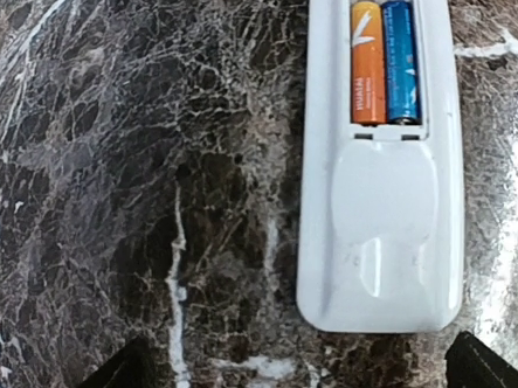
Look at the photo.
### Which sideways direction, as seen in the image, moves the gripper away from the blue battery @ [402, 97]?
left

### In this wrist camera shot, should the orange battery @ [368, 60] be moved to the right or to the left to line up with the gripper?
left

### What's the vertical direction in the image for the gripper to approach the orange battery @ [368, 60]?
up

